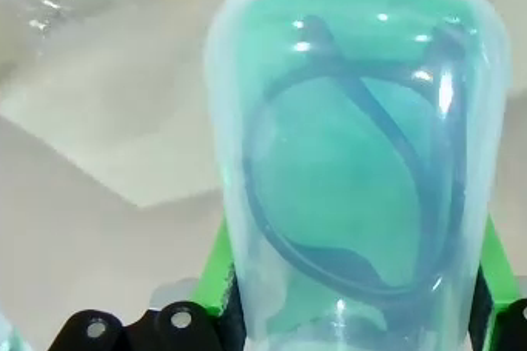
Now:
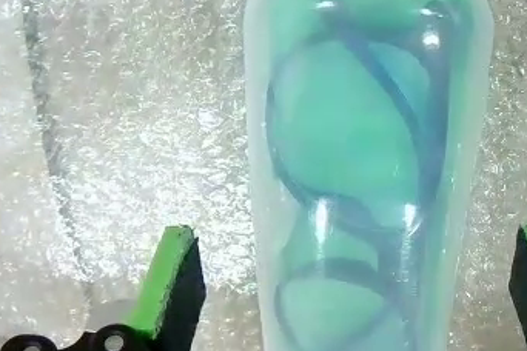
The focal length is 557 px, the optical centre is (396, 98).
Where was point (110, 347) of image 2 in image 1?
on the gripper
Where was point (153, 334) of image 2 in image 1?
on the gripper
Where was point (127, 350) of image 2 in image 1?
on the gripper
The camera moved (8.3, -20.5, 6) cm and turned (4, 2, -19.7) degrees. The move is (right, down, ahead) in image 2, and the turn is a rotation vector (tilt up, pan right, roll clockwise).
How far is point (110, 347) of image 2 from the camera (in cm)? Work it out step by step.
Match in image 1: it moves with the camera, so can't triangulate
Estimated depth ~ 8.6 cm
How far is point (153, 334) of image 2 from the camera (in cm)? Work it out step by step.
Match in image 1: it moves with the camera, so can't triangulate
Estimated depth ~ 9.3 cm
